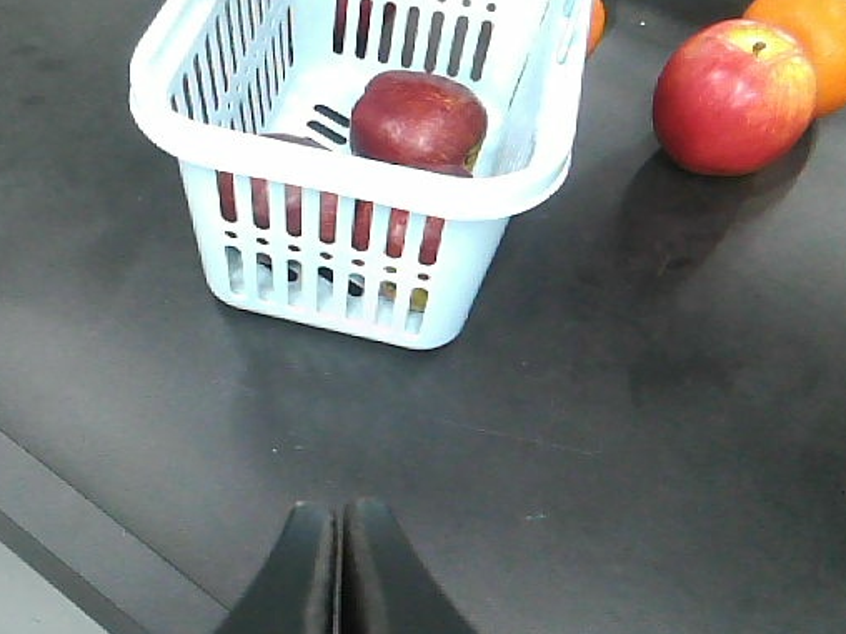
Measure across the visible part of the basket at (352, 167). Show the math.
Real size: about 17.2 cm
Opposite edges: (180, 167), (568, 167)
Apparent size = 568 - 180 = 388 px
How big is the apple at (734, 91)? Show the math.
Real size: about 9.8 cm
Opposite edges: (734, 19), (734, 173)
Apparent size = 173 - 19 = 154 px
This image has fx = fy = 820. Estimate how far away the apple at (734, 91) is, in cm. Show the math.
Distance = focal length * real size / apparent size = 820 * 9.8 / 154 = 52.2 cm
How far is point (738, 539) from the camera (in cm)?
41.6
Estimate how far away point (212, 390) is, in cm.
45.1
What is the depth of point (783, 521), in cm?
42.4
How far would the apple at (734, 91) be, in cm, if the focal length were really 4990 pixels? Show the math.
Distance = focal length * real size / apparent size = 4990 * 9.8 / 154 = 317.5 cm
